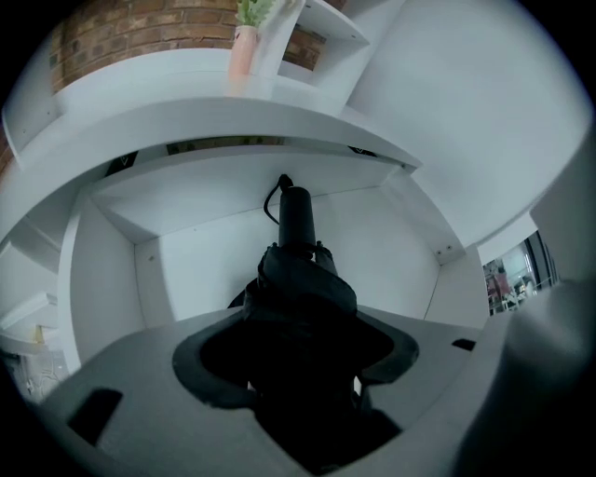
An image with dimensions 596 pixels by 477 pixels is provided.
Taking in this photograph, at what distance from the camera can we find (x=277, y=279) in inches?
3.81

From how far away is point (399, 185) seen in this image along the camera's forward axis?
0.321 m

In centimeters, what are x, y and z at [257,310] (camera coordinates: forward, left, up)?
(8.8, 2.8, -5.0)

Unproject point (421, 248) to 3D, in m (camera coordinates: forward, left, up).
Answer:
(0.304, -0.326, -0.028)

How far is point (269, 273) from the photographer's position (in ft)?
0.328

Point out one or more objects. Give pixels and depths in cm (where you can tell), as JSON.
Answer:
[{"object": "folded black umbrella", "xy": [299, 271], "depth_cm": 9.7}, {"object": "open white drawer", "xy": [205, 251]}]

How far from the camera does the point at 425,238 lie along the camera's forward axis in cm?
32.4

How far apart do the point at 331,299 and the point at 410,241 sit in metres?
0.325

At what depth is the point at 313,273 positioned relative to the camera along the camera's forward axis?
0.097 meters

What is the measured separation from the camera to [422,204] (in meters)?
0.302

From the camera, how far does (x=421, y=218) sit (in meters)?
0.315

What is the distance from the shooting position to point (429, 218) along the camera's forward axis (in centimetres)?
29.9
